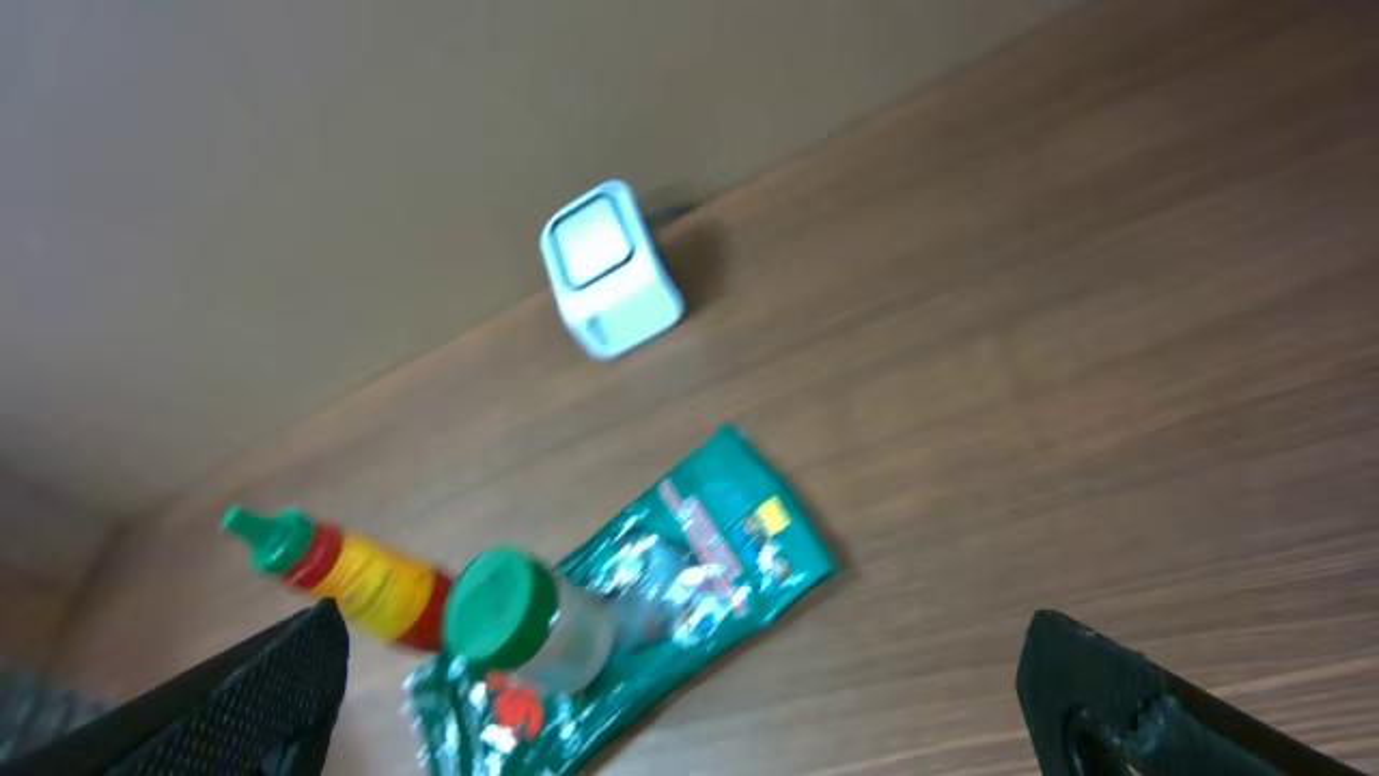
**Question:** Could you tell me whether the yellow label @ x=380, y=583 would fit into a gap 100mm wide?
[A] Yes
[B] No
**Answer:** [A]

